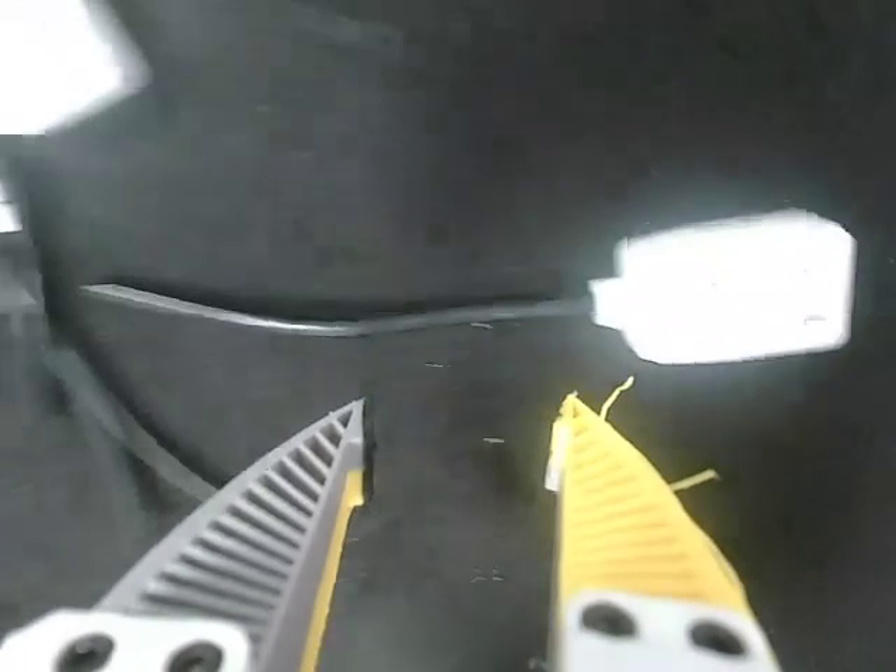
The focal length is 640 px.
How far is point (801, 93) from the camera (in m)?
0.156
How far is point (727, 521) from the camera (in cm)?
19.5
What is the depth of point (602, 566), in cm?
8.6
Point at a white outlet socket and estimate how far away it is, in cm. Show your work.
Location: (728, 287)
Endpoints: (716, 220), (735, 362)
Size in pixels = √((735 − 716)² + (362 − 220)²) = 143 px
True size ≈ 3.7 cm
Distance = focal length × true size ÷ size in pixels = 640 × 3.7 ÷ 143 = 16.6 cm
